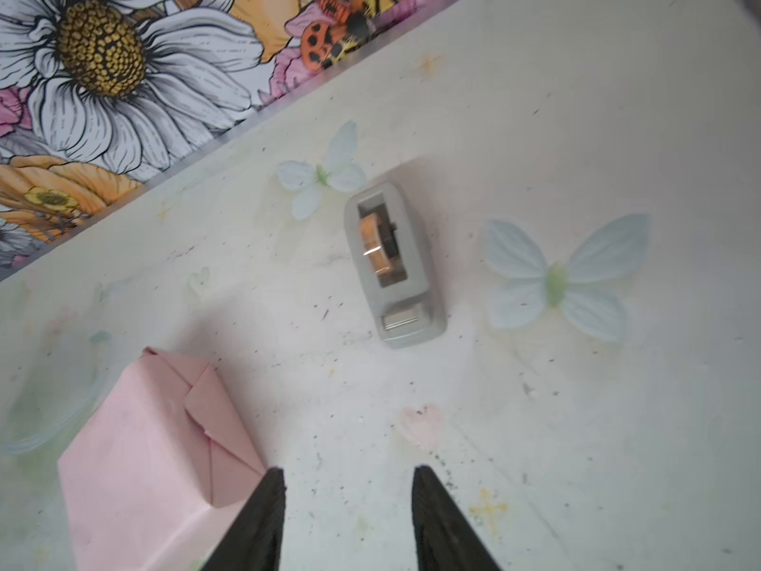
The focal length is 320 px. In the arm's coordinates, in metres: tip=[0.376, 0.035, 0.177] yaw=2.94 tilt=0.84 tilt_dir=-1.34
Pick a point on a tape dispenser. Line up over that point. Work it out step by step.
Tape dispenser: pixel (394, 267)
Going straight down, the gripper lands at: (440, 432)
Offset right in the image ≈ -0.019 m
Offset up in the image ≈ 0.113 m
Image right, in the arm's axes = (cos(yaw), sin(yaw)) = (cos(2.94), sin(2.94)) = (-0.980, 0.200)
Image up, in the arm's axes = (-sin(yaw), cos(yaw)) = (-0.200, -0.980)
Move = offset right × image right + offset up × image up = -0.019 × (-0.980, 0.200) + 0.113 × (-0.200, -0.980) = (-0.004, -0.115) m
Target = tip + move = (0.376, 0.035) + (-0.004, -0.115) = (0.372, -0.080) m
Length of the move = √((-0.004)² + (-0.115)²) = 0.115 m
Lined up before moving (within 0.02 m)? 0.115 ≥ 0.02, so no
